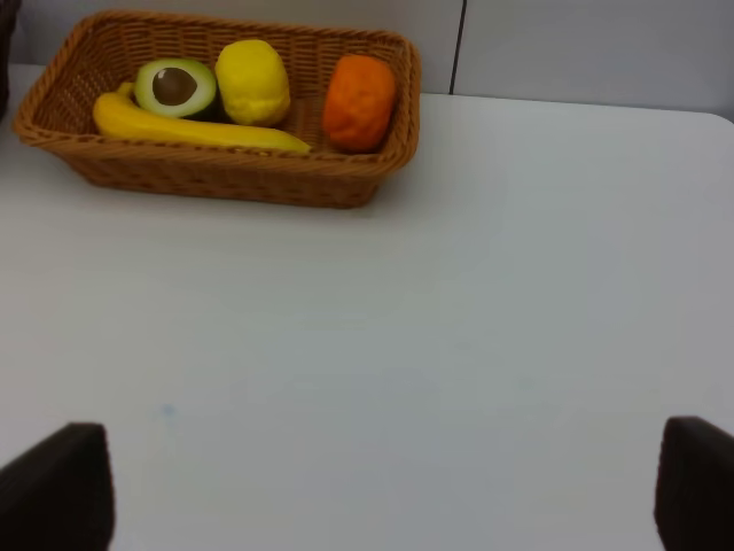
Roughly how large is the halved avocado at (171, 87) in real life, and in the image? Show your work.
Actual span ≈ 6.7 cm
Edge pixels: (136, 85), (216, 91)
Span in the image = sqrt((216 - 136)^2 + (91 - 85)^2) = 80 px
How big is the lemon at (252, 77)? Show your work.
Actual span ≈ 7.3 cm
Edge pixels: (243, 40), (264, 125)
Span in the image = sqrt((264 - 243)^2 + (125 - 40)^2) = 88 px
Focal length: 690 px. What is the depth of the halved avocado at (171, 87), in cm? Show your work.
Depth = focal length * actual span / span in the image = 690 * 6.7 / 80 = 57.8 cm
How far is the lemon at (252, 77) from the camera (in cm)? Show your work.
Depth = focal length * actual span / span in the image = 690 * 7.3 / 88 = 57.2 cm
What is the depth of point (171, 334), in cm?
46.6
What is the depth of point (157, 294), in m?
0.49
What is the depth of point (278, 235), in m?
0.54
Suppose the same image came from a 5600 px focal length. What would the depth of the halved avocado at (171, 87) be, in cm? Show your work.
Depth = focal length * actual span / span in the image = 5600 * 6.7 / 80 = 469.0 cm
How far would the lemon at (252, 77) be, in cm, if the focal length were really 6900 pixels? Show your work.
Depth = focal length * actual span / span in the image = 6900 * 7.3 / 88 = 572.4 cm
